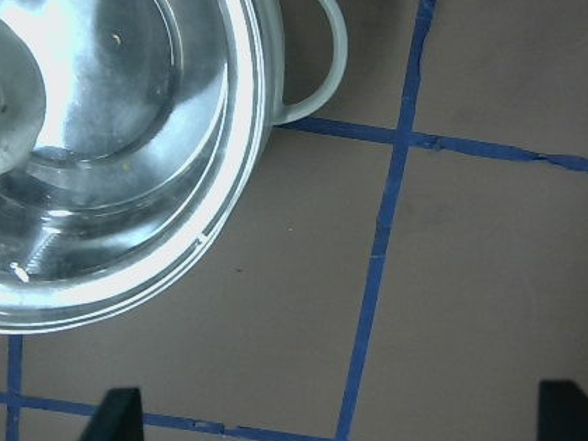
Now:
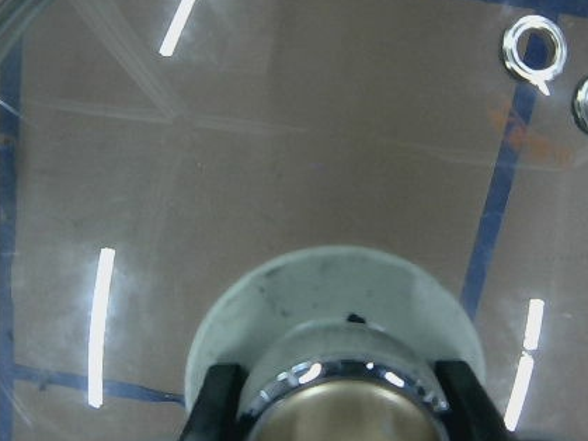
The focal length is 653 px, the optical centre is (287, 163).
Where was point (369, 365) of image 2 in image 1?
out of view
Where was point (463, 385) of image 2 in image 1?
on the gripper
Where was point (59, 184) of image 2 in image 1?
out of view
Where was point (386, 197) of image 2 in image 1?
out of view
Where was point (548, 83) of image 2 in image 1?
out of view
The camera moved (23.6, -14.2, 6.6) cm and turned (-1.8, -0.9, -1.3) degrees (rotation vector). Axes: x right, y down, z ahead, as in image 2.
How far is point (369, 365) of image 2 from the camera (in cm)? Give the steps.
Match in image 1: out of view, so can't triangulate
Depth by eye ≈ 13.0 cm
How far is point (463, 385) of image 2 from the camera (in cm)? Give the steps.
Match in image 1: it moves with the camera, so can't triangulate
Depth by eye ≈ 14.0 cm
